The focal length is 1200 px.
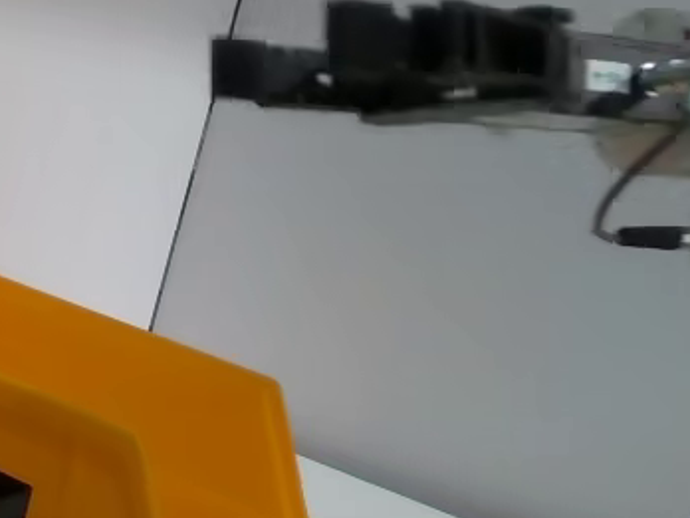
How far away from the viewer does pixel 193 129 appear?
0.857 meters

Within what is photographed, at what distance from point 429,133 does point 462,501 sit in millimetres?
253

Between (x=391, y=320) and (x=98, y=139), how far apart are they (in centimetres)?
24.5

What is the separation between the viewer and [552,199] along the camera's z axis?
0.812 m

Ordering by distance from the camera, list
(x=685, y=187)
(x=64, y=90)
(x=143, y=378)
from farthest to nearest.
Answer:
(x=685, y=187) > (x=64, y=90) > (x=143, y=378)

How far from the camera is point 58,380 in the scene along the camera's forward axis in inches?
21.99

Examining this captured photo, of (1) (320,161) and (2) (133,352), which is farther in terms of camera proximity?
(1) (320,161)

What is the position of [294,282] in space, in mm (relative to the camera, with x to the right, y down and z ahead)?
(-36, 17, 867)

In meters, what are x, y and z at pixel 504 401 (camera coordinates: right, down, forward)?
(0.107, 0.097, 0.829)

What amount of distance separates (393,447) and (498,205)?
0.183 metres

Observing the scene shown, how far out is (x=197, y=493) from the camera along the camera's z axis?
0.537 m

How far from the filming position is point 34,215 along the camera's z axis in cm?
69.4

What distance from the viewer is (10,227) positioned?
672 mm

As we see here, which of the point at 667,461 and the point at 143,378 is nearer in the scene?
the point at 143,378

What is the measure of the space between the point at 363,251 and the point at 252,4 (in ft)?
0.623

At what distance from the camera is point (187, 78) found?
0.825 metres

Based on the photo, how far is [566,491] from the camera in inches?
32.41

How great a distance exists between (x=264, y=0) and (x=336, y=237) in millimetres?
172

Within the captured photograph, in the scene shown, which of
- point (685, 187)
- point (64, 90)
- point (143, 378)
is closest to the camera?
point (143, 378)

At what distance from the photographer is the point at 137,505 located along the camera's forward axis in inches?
16.05

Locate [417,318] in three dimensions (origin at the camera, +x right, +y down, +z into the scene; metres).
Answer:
(0.050, 0.041, 0.843)

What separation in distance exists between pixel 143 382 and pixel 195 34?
13.26 inches

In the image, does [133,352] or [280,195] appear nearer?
[133,352]
